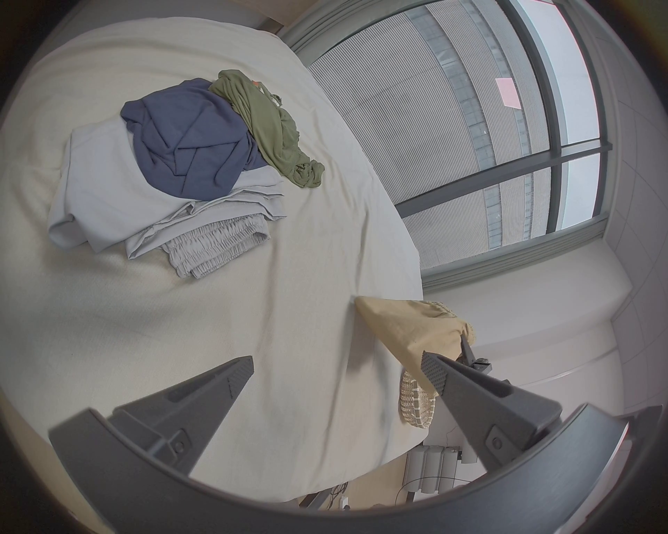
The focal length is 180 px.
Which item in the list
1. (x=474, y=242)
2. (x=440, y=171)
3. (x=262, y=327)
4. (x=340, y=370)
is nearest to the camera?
(x=262, y=327)

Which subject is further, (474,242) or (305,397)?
(474,242)

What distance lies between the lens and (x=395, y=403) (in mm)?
472

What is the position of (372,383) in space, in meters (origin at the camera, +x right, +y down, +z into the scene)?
(0.096, 0.293, 0.401)

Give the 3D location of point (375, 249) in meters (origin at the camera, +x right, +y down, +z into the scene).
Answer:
(0.147, -0.068, 0.639)

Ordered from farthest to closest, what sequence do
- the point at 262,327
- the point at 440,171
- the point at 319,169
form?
the point at 440,171
the point at 319,169
the point at 262,327

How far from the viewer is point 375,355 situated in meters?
0.448

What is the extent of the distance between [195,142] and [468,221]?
1.959m

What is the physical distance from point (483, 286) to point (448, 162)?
55.55 inches

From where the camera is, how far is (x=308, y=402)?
0.244 meters

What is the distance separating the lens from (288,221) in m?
0.318

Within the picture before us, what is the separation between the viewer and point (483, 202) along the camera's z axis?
4.197 feet

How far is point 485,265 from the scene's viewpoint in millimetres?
1584

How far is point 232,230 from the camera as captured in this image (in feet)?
0.646

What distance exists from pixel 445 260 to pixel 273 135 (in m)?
2.088

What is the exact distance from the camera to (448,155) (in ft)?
3.774

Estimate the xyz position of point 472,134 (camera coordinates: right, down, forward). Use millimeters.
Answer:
(1060, -1022, 964)

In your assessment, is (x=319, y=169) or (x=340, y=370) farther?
(x=319, y=169)

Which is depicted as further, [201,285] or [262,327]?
[262,327]

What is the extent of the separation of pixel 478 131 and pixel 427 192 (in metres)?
0.681

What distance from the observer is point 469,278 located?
1.748 meters

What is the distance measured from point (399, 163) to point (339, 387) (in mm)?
1572

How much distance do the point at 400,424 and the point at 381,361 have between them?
0.277 m
